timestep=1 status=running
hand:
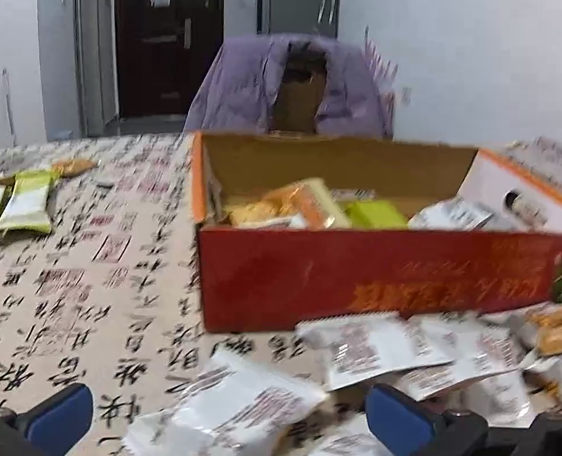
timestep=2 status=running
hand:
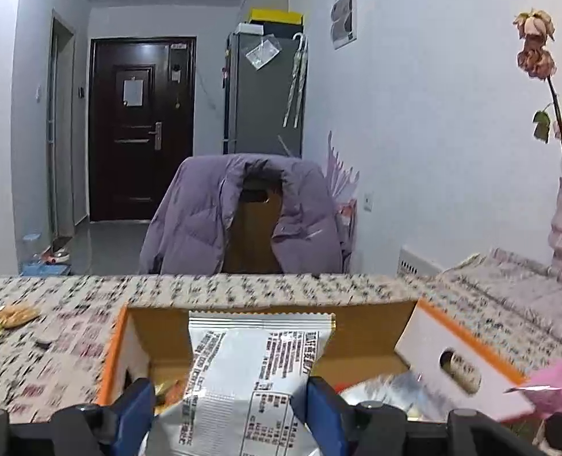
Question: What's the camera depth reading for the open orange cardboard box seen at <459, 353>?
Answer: Approx. 0.39 m.

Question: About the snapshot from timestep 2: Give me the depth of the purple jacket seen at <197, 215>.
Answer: Approx. 1.23 m.

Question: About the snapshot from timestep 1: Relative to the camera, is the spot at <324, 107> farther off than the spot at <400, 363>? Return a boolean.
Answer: True

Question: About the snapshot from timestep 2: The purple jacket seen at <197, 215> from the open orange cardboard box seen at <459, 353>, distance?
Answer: Approx. 0.96 m.

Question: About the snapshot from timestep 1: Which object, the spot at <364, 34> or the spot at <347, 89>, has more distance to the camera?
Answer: The spot at <364, 34>.

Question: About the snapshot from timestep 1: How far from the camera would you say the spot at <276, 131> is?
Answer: Approx. 1.29 m.

